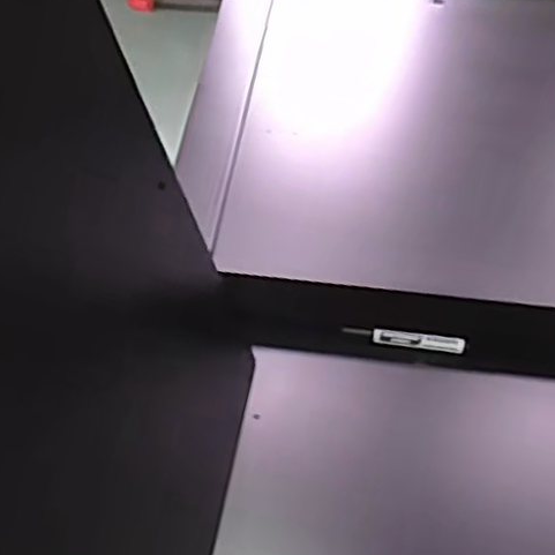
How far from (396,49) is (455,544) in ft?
2.44

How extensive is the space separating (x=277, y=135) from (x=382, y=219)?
0.19 meters

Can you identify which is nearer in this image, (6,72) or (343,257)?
(6,72)

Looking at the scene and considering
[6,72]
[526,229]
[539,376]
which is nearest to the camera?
[6,72]

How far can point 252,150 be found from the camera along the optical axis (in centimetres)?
104.6

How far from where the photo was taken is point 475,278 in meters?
0.92

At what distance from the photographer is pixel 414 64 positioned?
1.23 m

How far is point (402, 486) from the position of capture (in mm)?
912

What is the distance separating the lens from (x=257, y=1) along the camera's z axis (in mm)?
1247

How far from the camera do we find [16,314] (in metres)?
0.65

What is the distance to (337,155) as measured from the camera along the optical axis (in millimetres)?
1071

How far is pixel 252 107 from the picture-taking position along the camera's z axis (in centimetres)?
109.2

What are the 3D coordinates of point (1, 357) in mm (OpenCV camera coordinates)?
(-235, 68, 644)

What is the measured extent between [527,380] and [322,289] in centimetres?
25.1

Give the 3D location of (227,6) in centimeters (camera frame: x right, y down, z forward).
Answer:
(-7.7, -39.4, 123.0)

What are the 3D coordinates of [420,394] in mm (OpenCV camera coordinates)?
(168, 140, 925)

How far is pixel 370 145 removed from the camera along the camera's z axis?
1096 millimetres

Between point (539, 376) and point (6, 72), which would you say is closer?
point (6, 72)

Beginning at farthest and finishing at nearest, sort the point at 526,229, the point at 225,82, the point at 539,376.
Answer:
the point at 225,82, the point at 526,229, the point at 539,376

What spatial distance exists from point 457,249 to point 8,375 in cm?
55.3

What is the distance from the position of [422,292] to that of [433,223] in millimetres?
135

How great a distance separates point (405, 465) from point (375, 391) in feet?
0.31
